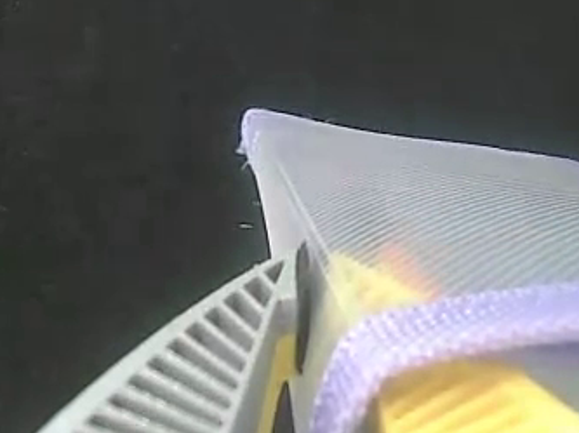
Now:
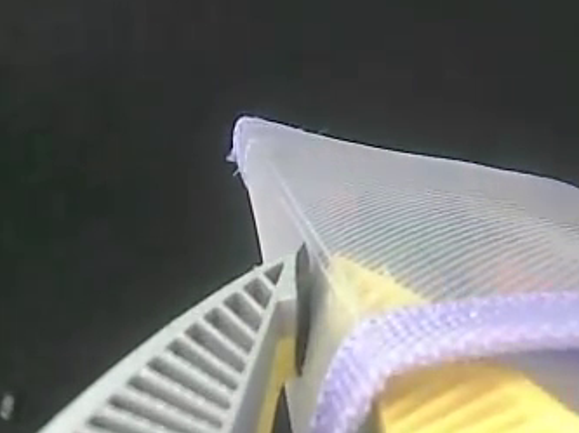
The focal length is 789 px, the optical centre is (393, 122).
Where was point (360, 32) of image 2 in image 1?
[280, 64]
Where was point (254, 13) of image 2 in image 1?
[161, 52]
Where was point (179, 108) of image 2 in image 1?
[82, 163]
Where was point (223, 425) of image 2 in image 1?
on the gripper
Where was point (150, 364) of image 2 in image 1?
on the gripper
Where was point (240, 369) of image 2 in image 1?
on the gripper
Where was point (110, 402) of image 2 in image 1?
on the gripper
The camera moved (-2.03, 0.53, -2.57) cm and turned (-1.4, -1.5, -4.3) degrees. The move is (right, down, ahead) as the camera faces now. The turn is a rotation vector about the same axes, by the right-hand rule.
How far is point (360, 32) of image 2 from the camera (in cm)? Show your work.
Same point in image 1: (280, 64)
Lens distortion: small
With the camera's turn undone = (280, 64) rotated by (1.4, 1.5, 4.3) degrees = (306, 37)
Shift in x = 306 − 360 = -54 px
Pixels from centre = 306 − 393 = -87 px
Depth = (focal length × move right − pixels from centre × move ahead) / shift = (789 × (-2.03) − (-87) × (-2.57)) / (-54) = (-1601.67 − 223.59) / (-54) = -1825.26 / (-54) = 33.8 cm
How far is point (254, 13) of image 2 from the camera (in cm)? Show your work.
Same point in image 1: (161, 52)
Lens distortion: small
With the camera's turn undone = (161, 52) rotated by (1.4, 1.5, 4.3) degrees = (189, 17)
Shift in x = 189 − 254 = -65 px
Pixels from centre = 189 − 393 = -204 px
Depth = (focal length × move right − pixels from centre × move ahead) / shift = (789 × (-2.03) − (-204) × (-2.57)) / (-65) = (-1601.67 − 524.28) / (-65) = -2125.95 / (-65) = 32.7 cm
